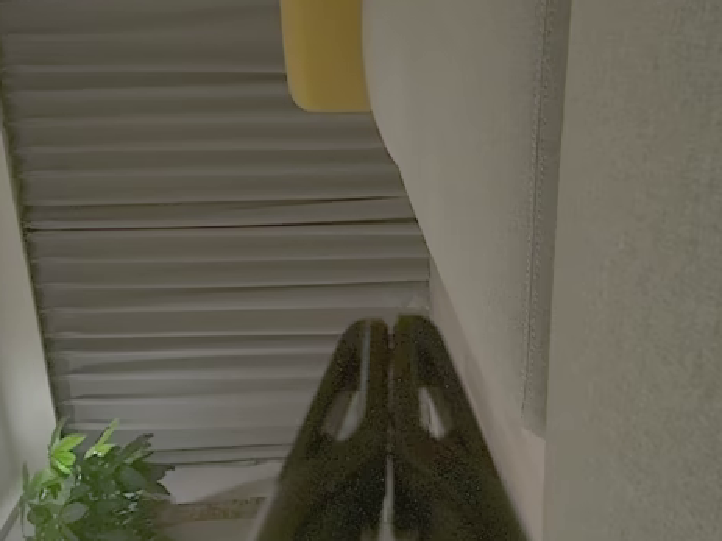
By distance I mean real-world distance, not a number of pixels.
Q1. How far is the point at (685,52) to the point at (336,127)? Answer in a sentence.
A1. The vector from the point at (685,52) to the point at (336,127) has a length of 3.59 m.

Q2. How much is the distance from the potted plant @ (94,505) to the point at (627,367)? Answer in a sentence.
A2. Taking depth into account, the potted plant @ (94,505) and the point at (627,367) are 3.48 m apart.

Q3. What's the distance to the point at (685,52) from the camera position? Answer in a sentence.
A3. Looking through the camera, the point at (685,52) is about 0.24 m away.

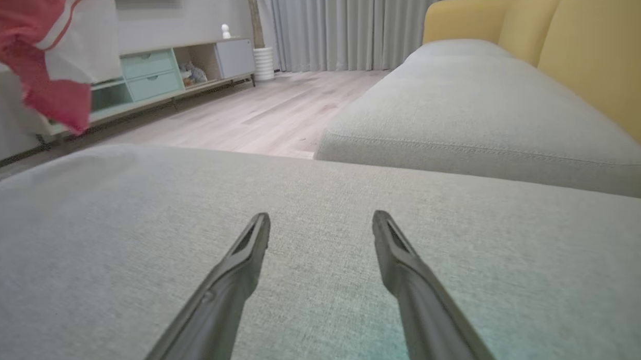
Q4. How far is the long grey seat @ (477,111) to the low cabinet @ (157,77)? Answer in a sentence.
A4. The vector from the long grey seat @ (477,111) to the low cabinet @ (157,77) has a length of 2.22 m.

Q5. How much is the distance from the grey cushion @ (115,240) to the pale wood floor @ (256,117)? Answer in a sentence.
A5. Taking depth into account, the grey cushion @ (115,240) and the pale wood floor @ (256,117) are 1.81 m apart.

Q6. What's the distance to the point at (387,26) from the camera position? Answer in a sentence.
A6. Looking through the camera, the point at (387,26) is about 3.14 m away.

